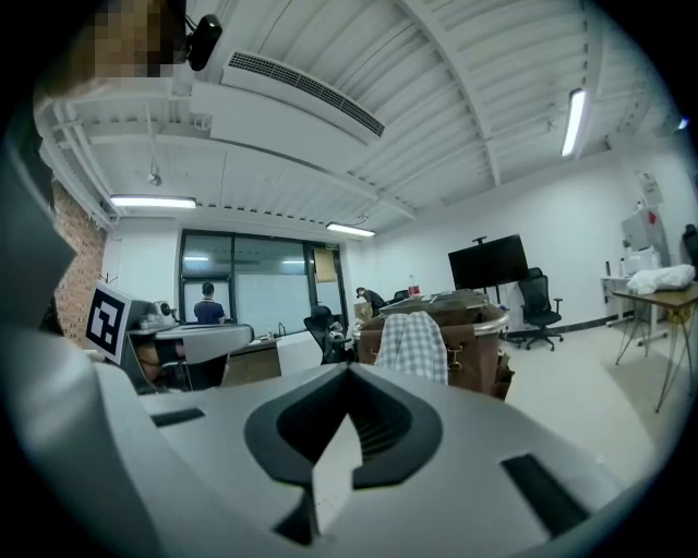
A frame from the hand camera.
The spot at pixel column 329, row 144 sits 1.32 metres from the camera.
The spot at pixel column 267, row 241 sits 3.23 metres from the camera.
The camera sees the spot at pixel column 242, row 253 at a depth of 2.87 metres.
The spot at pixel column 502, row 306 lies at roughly 1.95 metres from the camera.
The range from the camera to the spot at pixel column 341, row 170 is 1.72 metres.
